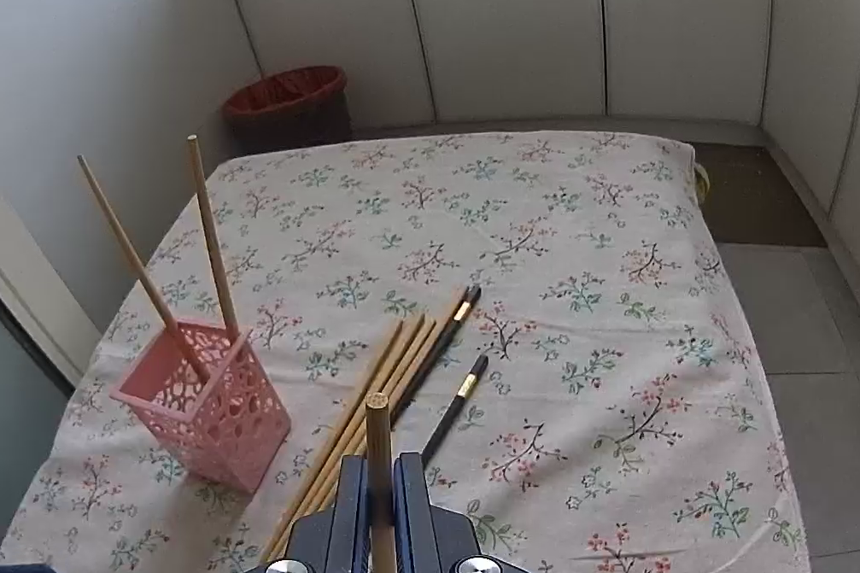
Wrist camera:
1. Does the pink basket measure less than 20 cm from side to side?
Yes.
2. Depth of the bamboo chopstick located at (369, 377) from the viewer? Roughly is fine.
40 cm from the camera.
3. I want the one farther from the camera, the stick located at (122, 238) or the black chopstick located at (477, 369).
That would be the black chopstick.
